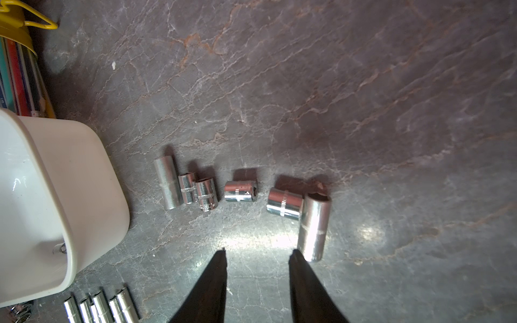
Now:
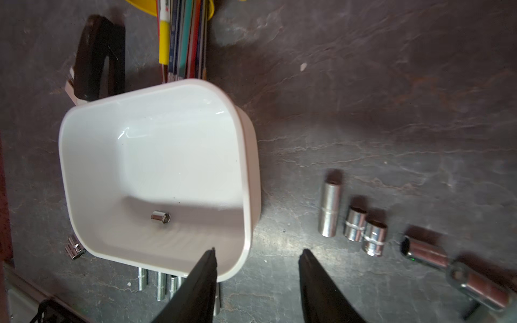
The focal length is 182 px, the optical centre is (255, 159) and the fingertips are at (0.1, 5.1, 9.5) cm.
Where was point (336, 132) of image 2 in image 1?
[155, 111]
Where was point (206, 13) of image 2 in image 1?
[24, 51]
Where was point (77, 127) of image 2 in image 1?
out of view
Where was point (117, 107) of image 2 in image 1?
out of view
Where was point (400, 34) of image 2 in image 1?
[162, 7]
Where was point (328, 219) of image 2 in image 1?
[168, 192]
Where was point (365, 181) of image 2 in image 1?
[189, 145]
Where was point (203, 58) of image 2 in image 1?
[34, 90]
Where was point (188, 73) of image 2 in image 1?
[19, 106]
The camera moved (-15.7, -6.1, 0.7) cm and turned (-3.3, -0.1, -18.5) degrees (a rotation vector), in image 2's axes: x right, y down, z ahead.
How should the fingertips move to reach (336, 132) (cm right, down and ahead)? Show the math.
In image 1: (155, 111)
Lens distortion: small
With the camera's turn undone = (155, 111) rotated by (3.3, 0.1, 18.5) degrees = (176, 70)
Shift in x = 176 - 336 = -160 px
Pixels from centre = 176 - 255 = -79 px
Depth = (focal length × move right - pixels from centre × move ahead) / shift = (182 × (-15.7) - (-79) × 0.7) / (-160) = (-2857.4 - (-55.3)) / (-160) = -2802.1 / (-160) = 17.5 cm
Right of the camera ≈ 7.9 cm
Down from the camera ≈ -2.4 cm
Offset = (right, down, depth) - fingertips = (7.9, -2.4, 17.5) - (0.1, 5.1, 9.5) = (7.8, -7.5, 8.0) cm
Is that point where the fingertips would close? no
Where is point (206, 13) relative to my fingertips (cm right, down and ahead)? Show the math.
In image 1: (24, 51)
Lens distortion: small
With the camera's turn undone = (24, 51) rotated by (3.3, 0.1, 18.5) degrees = (64, -35)
Shift in x = 64 - 206 = -142 px
Pixels from centre = 64 - 255 = -191 px
Depth = (focal length × move right - pixels from centre × move ahead) / shift = (182 × (-15.7) - (-191) × 0.7) / (-142) = (-2857.4 - (-133.7)) / (-142) = -2723.7 / (-142) = 19.2 cm
Right of the camera ≈ -5.1 cm
Down from the camera ≈ -14.4 cm
Offset = (right, down, depth) - fingertips = (-5.1, -14.4, 19.2) - (0.1, 5.1, 9.5) = (-5.2, -19.5, 9.7) cm
Is that point where the fingertips would close? no
